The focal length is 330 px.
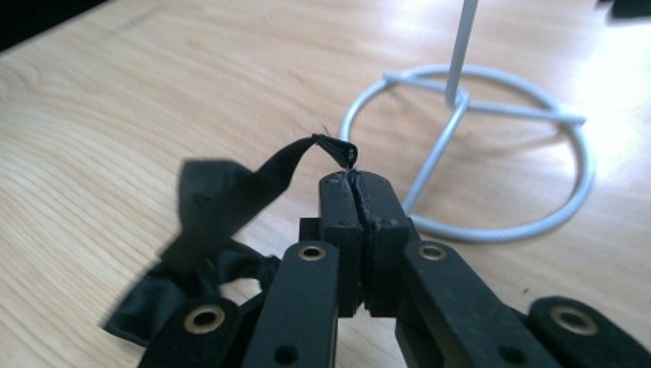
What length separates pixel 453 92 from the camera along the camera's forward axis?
0.551 feet

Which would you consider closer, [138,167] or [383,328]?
[383,328]

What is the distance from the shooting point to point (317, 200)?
17.8cm

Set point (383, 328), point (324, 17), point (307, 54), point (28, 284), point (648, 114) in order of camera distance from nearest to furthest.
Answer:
point (383, 328) < point (28, 284) < point (648, 114) < point (307, 54) < point (324, 17)

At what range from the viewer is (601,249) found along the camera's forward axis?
14.7 cm

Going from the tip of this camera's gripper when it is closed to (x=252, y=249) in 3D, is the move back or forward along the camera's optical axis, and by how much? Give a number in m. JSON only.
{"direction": "forward", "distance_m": 0.051}

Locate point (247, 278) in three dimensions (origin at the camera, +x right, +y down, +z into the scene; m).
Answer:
(-0.035, 0.043, 0.151)

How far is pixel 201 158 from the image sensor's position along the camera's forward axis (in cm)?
20.5

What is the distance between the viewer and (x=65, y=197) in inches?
7.75

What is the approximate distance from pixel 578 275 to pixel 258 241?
0.469 ft

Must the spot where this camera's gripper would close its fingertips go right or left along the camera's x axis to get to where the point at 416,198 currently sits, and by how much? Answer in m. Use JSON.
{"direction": "right", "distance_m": 0.035}

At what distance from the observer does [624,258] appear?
0.471 ft

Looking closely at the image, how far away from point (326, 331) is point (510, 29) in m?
0.296

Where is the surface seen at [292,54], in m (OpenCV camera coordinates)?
(-0.026, -0.105, 0.269)

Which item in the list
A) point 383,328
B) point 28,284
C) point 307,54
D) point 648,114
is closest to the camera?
point 383,328

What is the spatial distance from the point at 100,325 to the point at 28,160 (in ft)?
0.481

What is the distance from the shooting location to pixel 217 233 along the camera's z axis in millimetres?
147

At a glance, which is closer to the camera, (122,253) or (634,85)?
(122,253)

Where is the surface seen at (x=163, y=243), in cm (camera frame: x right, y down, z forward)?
(-8.3, 3.1, 17.0)

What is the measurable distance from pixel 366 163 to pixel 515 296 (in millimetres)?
97

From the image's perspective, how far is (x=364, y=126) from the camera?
20.9 centimetres

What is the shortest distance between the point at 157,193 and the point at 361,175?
13.3 cm

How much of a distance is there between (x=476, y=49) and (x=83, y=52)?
0.345m

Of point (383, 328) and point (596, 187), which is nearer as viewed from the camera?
point (383, 328)

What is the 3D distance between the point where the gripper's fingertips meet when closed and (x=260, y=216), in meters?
0.076

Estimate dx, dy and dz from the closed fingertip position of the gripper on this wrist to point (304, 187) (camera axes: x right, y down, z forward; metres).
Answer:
(-0.020, -0.004, 0.071)

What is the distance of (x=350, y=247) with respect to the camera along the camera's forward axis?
0.266 feet
